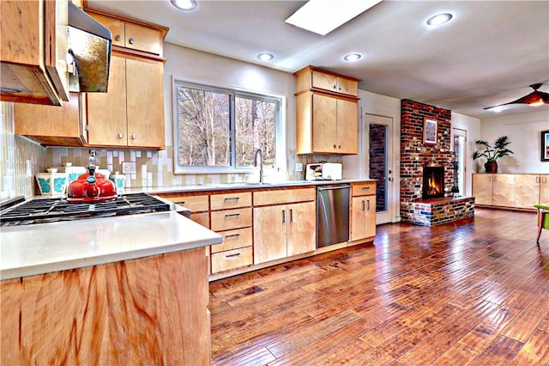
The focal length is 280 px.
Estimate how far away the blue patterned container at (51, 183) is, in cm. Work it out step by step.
Edges: (36, 182), (68, 182)
Real span ≈ 22.4 cm
Span in pixels = 68 - 36 = 32 px
Distance from the camera = focal length × real span / span in pixels = 280 × 22.4 / 32 = 196.0 cm
